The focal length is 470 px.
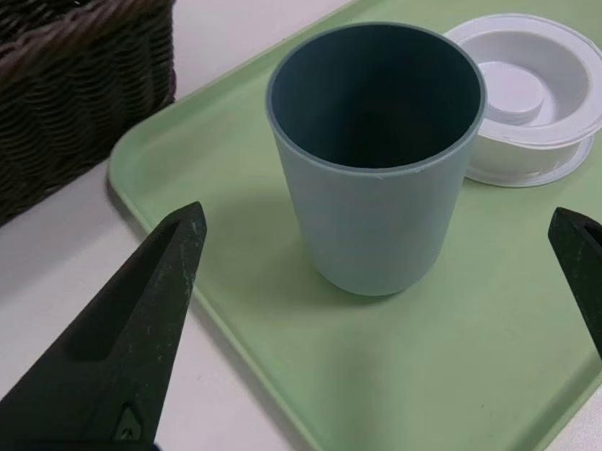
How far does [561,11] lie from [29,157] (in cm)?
35.5

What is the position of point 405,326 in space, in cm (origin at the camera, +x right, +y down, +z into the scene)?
(4.9, 4.7, 21.4)

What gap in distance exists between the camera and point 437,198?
155mm

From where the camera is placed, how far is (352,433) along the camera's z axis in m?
0.19

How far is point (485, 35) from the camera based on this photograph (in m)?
0.27

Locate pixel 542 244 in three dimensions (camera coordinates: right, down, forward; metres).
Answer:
(0.124, 0.010, 0.227)

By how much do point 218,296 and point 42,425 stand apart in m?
0.17

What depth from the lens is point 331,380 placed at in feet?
0.67

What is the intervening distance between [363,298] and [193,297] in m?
0.09

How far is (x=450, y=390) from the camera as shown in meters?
0.20

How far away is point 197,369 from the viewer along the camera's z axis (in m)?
0.22

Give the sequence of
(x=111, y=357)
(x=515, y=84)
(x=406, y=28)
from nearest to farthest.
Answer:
1. (x=111, y=357)
2. (x=406, y=28)
3. (x=515, y=84)

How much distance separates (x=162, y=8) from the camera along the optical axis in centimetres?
22.8

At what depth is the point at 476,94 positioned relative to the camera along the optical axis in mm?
147

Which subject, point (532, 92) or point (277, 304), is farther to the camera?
point (532, 92)

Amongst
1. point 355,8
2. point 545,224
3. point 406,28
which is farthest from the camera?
point 355,8

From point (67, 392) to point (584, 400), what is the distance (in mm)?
197

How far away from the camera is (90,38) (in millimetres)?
207

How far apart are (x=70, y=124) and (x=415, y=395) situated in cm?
21.8

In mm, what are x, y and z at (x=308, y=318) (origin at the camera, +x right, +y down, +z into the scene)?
(4, 45, 222)

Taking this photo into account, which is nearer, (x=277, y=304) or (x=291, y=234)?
(x=277, y=304)

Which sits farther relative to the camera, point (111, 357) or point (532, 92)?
point (532, 92)

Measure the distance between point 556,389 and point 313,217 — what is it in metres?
0.13
